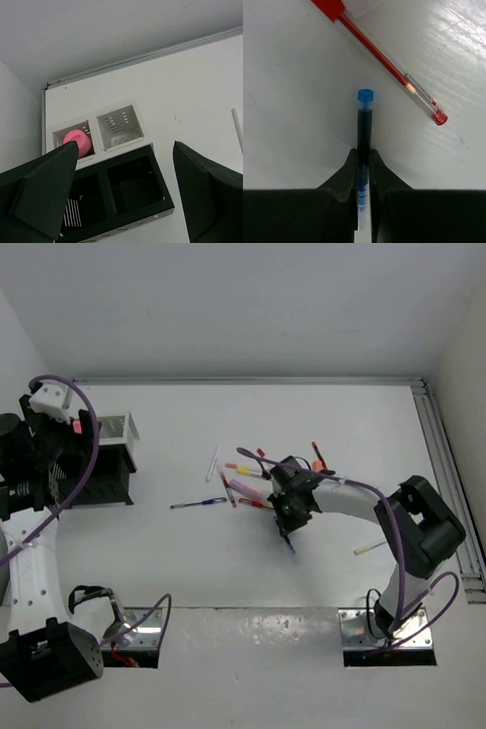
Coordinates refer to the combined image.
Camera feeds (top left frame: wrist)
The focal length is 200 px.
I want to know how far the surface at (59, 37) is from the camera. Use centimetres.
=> 57.7
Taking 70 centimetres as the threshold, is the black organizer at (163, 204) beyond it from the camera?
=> no
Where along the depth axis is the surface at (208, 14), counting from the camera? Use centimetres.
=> 59.1
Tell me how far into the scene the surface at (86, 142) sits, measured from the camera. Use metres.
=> 0.357
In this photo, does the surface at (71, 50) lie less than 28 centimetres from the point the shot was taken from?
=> no
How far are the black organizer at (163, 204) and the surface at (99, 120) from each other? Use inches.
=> 7.9
